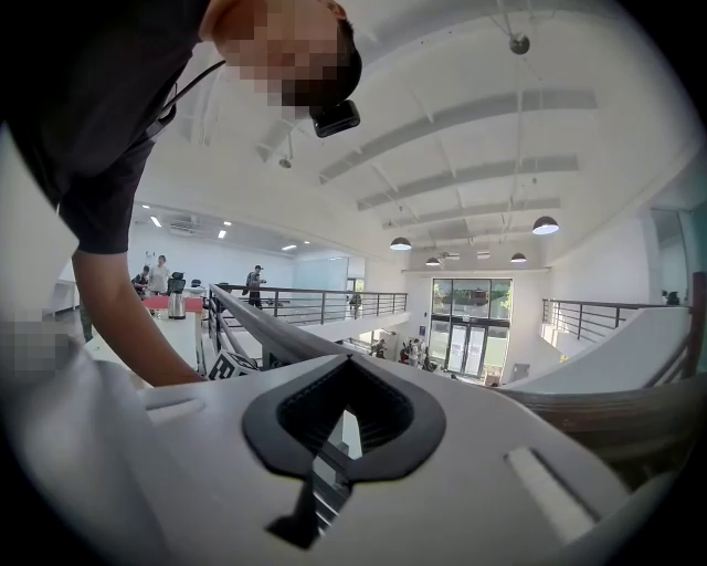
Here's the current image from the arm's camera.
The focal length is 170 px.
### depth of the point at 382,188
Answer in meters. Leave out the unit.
3.090

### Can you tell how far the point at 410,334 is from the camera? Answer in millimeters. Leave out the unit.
5825

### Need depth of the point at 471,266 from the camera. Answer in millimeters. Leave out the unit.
4508

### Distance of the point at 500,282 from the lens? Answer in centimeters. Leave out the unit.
420.2

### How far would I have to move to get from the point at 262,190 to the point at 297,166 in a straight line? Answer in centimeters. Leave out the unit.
76.0

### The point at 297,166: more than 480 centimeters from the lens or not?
No.

